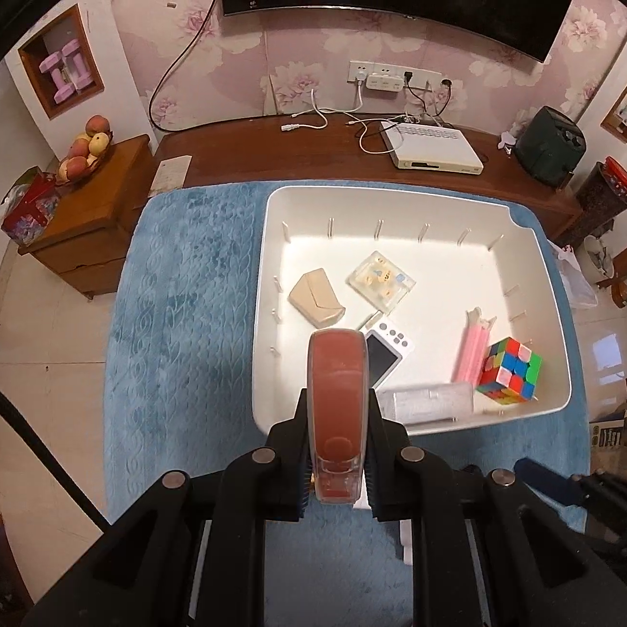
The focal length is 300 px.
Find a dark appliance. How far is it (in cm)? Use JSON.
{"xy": [550, 145], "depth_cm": 72.8}
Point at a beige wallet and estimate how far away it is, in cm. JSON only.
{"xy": [317, 295], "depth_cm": 30.3}
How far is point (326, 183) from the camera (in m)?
0.380
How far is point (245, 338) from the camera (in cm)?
30.5
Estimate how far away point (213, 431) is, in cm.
27.0
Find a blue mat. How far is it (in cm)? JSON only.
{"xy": [181, 299], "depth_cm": 31.3}
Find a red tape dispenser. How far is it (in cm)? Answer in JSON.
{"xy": [338, 386], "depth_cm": 7.5}
